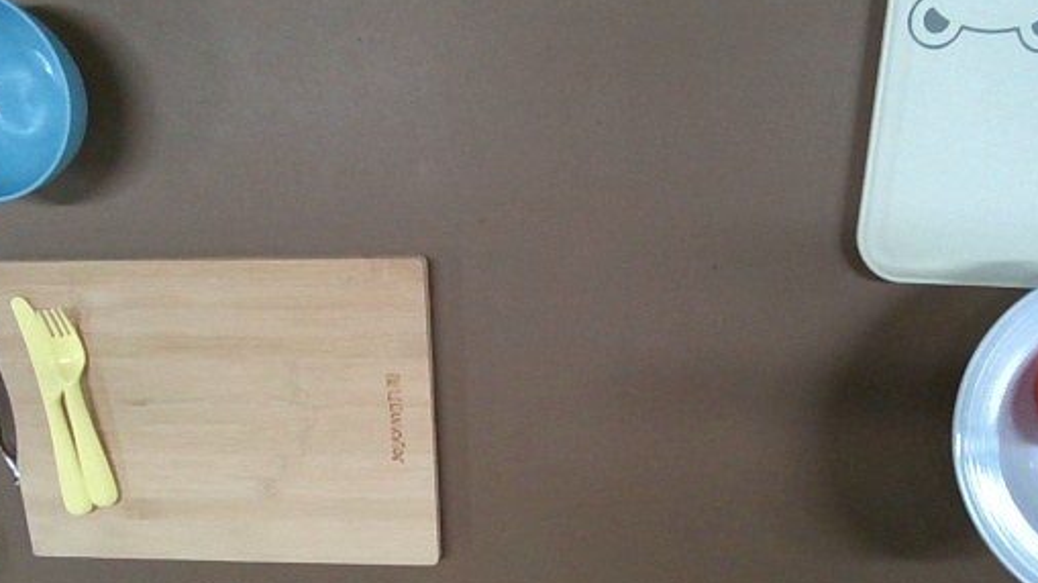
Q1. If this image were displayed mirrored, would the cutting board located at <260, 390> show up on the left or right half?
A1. right

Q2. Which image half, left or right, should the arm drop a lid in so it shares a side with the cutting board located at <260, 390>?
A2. left

